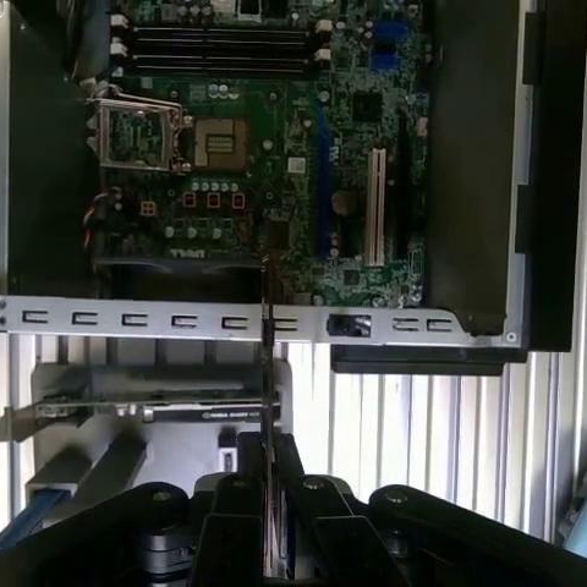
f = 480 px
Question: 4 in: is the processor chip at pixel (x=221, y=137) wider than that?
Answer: No.

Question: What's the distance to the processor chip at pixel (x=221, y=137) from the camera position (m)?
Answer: Approx. 0.365 m.

